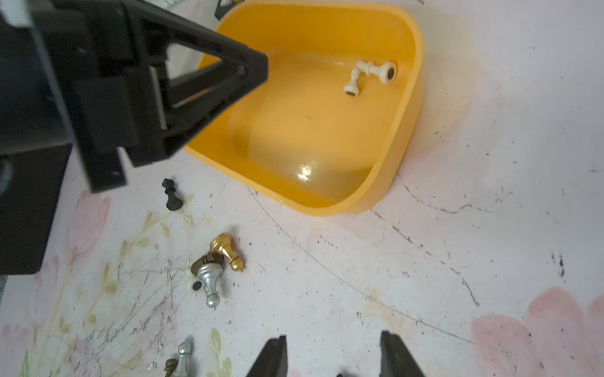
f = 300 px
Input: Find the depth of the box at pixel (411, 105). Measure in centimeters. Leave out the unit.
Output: 20.8
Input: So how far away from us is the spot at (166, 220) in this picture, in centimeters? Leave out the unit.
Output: 41.2
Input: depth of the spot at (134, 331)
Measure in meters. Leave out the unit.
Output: 0.394
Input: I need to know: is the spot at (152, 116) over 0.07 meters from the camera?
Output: yes
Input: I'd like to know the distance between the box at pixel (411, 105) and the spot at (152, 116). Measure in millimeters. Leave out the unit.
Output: 162
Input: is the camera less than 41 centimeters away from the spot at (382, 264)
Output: yes
